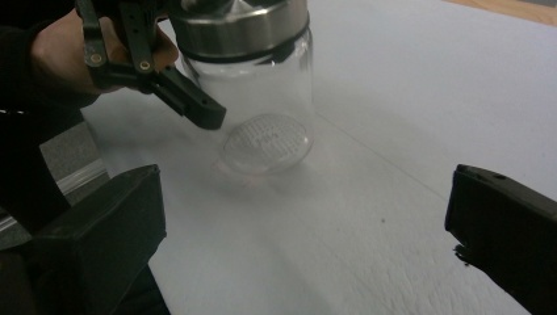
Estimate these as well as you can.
[request] How much more distant from the viewpoint is the surface at column 497, row 91 than the surface at column 96, row 53, in millimeters?
[reply] 139 mm
[request] What's the depth to the surface at column 107, row 221, in millimeters?
[reply] 61 mm
[request] Depth-wise, the surface at column 97, row 214 or the surface at column 167, row 158: which comes first?
[reply] The surface at column 97, row 214
[request] Find the distance between the surface at column 167, row 158 and the surface at column 97, row 214. In millimeters, please.
[reply] 235 mm
